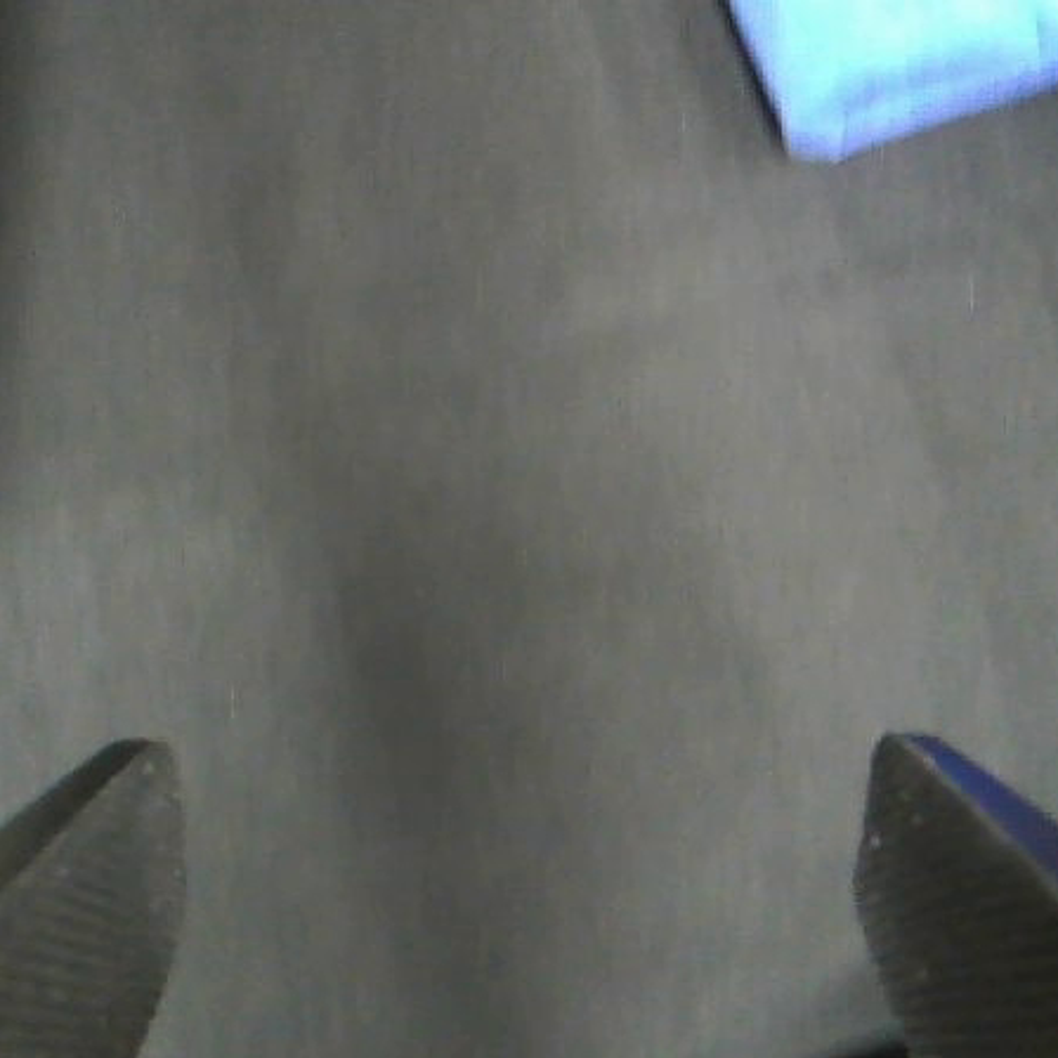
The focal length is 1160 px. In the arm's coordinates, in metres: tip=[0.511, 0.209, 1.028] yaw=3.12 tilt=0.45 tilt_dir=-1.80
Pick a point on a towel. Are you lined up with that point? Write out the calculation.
Towel: pixel (976, 67)
Where the gripper would land: (421, 664)
Error right in the image: about 0.203 m
Error up in the image: about 0.226 m
Image right, in the arm's axes = (cos(yaw), sin(yaw)) = (cos(3.12), sin(3.12)) = (-1.000, 0.022)
Image up, in the arm's axes = (-sin(yaw), cos(yaw)) = (-0.022, -1.000)
Move = error right * image right + error up * image up = 0.203 * (-1.000, 0.022) + 0.226 * (-0.022, -1.000) = (-0.208, -0.222) m
Target = tip + move = (0.511, 0.209) + (-0.208, -0.222) = (0.303, -0.013) m
Length of the move = sqrt((-0.208)^2 + (-0.222)^2) = 0.304 m
Lined up (within 0.02 m)? 0.304 >= 0.02, so no
